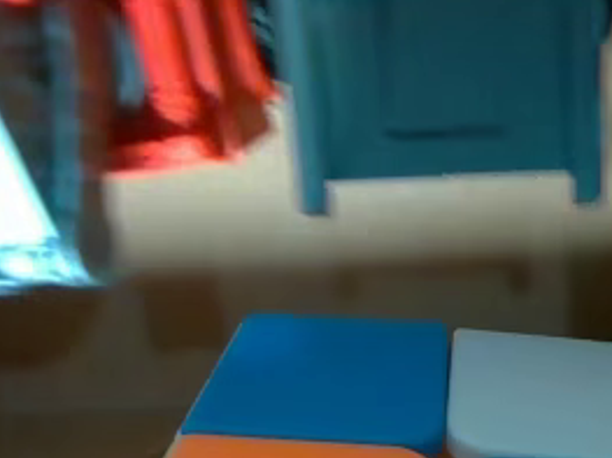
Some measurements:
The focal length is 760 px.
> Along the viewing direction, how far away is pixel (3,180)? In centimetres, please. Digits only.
11.0
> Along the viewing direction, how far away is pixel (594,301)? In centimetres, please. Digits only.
18.1
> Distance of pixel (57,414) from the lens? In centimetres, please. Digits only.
23.0
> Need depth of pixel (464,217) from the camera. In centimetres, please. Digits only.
18.2
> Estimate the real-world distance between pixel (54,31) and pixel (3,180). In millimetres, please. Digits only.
22
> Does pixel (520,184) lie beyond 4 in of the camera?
yep
